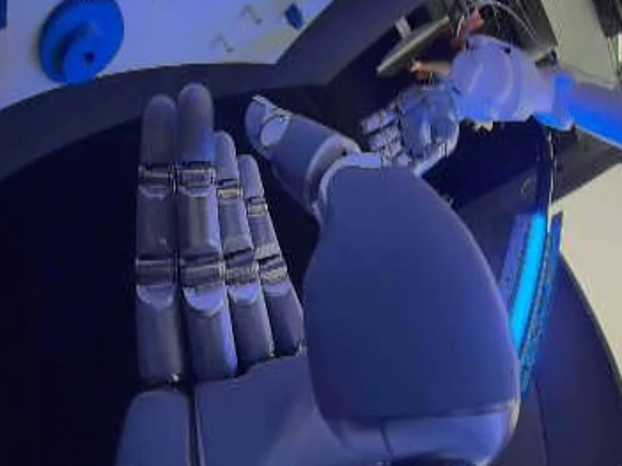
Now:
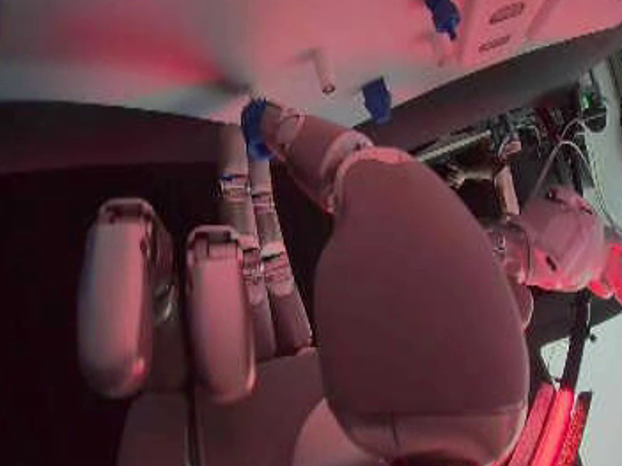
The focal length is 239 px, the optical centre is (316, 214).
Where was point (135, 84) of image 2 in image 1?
[166, 52]
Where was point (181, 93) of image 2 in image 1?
[186, 51]
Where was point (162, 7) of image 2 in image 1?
[178, 15]
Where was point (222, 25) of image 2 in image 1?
[202, 13]
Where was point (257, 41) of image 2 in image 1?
[218, 14]
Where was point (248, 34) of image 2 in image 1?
[213, 12]
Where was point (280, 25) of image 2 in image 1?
[226, 3]
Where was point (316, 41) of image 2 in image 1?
[245, 2]
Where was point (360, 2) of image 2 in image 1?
out of view
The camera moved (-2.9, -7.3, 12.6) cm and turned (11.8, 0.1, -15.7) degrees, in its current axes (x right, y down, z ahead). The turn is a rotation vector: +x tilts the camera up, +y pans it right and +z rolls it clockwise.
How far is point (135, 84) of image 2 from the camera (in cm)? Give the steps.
Match in image 1: (166, 52)
Lens distortion: too large to triangulate
Depth ≈ 8.5 cm
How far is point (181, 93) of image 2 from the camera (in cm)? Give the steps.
Match in image 1: (186, 51)
Lens distortion: too large to triangulate
Depth ≈ 10.7 cm
